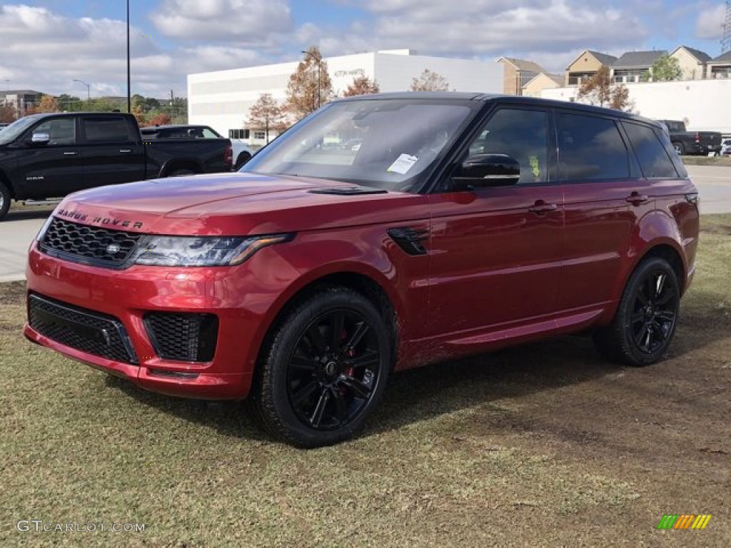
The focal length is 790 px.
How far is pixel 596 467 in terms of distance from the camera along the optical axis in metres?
3.77

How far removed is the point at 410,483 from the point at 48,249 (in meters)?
2.15

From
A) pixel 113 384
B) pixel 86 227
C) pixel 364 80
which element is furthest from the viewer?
pixel 364 80

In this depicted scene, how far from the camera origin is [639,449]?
13.3ft

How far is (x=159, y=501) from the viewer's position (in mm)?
3246

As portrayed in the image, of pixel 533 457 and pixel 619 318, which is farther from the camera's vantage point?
pixel 619 318

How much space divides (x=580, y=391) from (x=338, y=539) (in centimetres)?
250

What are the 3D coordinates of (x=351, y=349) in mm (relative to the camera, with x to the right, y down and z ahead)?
(-70, 380, 3953)

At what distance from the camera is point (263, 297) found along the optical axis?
139 inches

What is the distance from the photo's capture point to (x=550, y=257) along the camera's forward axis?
4.80 metres

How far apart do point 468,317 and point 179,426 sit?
166cm

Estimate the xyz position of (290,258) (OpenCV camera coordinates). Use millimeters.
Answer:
(-339, -70, 3598)

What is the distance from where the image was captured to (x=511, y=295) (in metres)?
4.61

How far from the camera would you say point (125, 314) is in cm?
355

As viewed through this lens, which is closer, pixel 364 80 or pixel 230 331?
pixel 230 331

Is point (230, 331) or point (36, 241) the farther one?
point (36, 241)

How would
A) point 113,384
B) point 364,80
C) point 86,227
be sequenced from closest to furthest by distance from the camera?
point 86,227 → point 113,384 → point 364,80

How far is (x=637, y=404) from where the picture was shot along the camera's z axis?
478 cm

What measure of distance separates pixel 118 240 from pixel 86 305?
34 cm

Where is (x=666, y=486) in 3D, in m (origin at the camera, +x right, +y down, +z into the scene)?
(1.37, 0.97, 3.61)

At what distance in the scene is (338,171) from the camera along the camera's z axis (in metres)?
4.64

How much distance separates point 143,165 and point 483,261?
11643mm

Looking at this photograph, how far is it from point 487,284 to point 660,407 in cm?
134
